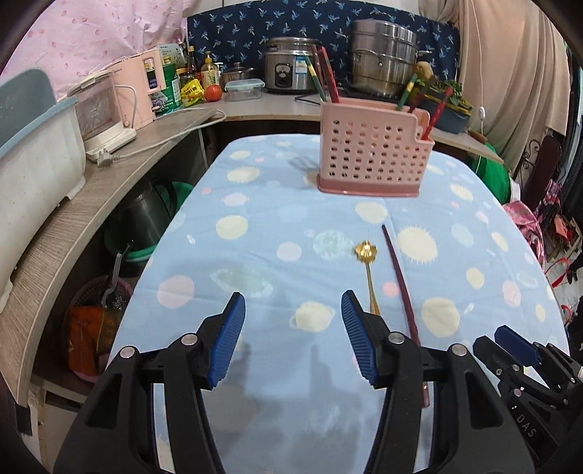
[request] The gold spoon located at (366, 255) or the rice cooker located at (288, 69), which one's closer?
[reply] gold spoon
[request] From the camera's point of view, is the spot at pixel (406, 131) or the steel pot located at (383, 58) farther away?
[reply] steel pot located at (383, 58)
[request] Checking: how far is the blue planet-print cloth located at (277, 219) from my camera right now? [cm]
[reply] 31.0
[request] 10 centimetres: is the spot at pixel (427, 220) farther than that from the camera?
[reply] Yes
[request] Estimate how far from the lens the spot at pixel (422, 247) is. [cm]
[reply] 26.9
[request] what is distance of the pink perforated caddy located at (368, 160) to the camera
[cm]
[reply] 31.0
